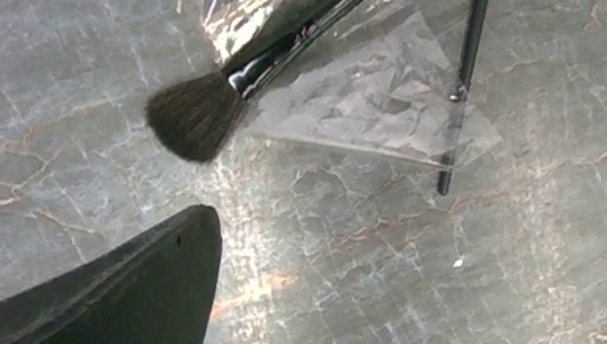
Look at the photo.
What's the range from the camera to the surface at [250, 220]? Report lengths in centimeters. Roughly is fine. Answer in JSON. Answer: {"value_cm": 32}
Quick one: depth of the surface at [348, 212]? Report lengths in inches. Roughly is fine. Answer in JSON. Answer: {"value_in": 13}
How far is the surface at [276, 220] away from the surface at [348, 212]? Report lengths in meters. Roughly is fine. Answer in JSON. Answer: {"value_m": 0.03}
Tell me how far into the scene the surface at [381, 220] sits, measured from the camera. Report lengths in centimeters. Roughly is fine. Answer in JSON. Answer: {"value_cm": 32}
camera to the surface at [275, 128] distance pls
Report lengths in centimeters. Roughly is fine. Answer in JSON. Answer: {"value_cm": 31}
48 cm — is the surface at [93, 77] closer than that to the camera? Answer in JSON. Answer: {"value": true}
